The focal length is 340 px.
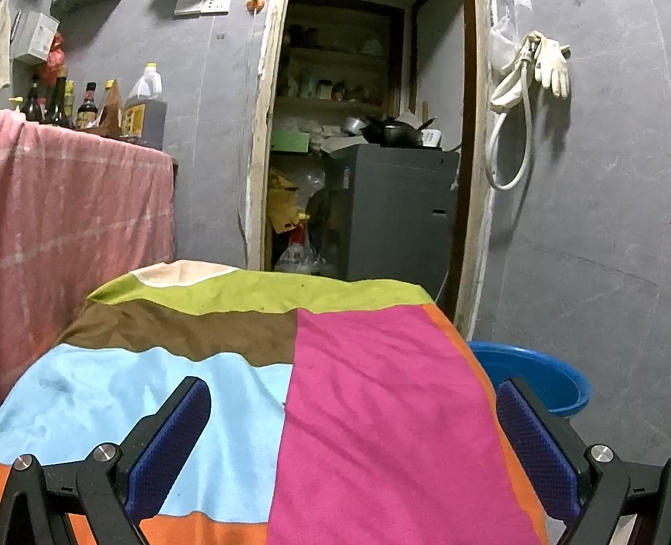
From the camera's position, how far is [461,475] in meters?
0.180

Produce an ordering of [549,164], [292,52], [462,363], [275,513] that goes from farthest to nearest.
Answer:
[292,52] → [549,164] → [462,363] → [275,513]

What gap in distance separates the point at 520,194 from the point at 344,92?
1530 mm

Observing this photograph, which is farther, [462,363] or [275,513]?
[462,363]

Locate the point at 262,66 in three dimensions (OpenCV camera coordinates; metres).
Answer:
(-0.210, -0.581, 0.812)

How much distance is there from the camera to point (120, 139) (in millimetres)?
494

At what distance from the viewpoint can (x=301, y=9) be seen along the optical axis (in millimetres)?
1836

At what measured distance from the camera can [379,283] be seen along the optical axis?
1.684ft

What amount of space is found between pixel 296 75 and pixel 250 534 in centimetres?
232.7

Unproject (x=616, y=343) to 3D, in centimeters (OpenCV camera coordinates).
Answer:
(67.0, 16.5, 59.0)

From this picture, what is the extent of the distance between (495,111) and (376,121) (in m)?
0.741

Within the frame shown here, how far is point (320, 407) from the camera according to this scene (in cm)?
23.2

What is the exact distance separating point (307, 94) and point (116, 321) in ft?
6.821

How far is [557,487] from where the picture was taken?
57 mm

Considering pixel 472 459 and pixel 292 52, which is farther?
pixel 292 52

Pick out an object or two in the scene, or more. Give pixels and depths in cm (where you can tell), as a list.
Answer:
- patchwork cloth (381,434): 21.4 cm
- pink-draped counter (17,219)
- dark doorway (370,131): 152.5 cm

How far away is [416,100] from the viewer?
1884mm

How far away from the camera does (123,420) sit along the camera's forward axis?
0.191 meters
